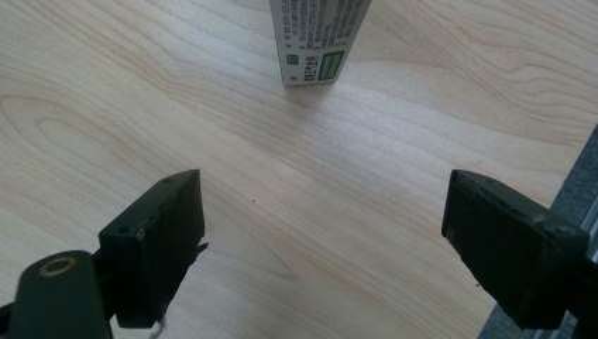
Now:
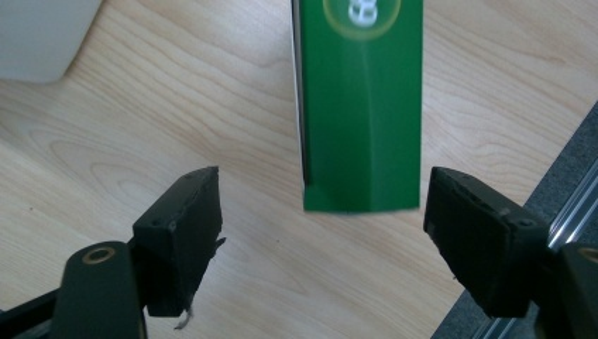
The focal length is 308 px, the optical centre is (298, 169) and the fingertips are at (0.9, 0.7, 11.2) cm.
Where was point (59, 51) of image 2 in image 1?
out of view
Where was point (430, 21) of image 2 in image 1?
out of view
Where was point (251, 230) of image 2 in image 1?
[216, 186]
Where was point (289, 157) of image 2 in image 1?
[270, 85]
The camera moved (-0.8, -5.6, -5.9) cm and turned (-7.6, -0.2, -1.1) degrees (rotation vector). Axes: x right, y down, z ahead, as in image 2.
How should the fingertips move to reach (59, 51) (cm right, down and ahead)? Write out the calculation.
Match in image 1: out of view, so can't triangulate
Depth ≈ 17.9 cm
Right of the camera = (x − centre x) × depth ÷ focal length = (59 − 298) × 17.9 ÷ 308 = -13.9 cm
Down from the camera = (y − centre y) × depth ÷ focal length = (51 − 169) × 17.9 ÷ 308 = -6.9 cm
From the fingertips = (right, down, depth) − fingertips = (-13.9, -6.9, 17.9) − (0.9, 0.7, 11.2) = (-14.8, -7.6, 6.7) cm
Between the fingers? no
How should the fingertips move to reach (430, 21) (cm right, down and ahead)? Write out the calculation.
Match in image 1: out of view, so can't triangulate
Depth ≈ 20.0 cm
Right of the camera ≈ 8.7 cm
Down from the camera ≈ -9.7 cm
From the fingertips = (right, down, depth) − fingertips = (8.7, -9.7, 20.0) − (0.9, 0.7, 11.2) = (7.8, -10.4, 8.8) cm
Between the fingers? no
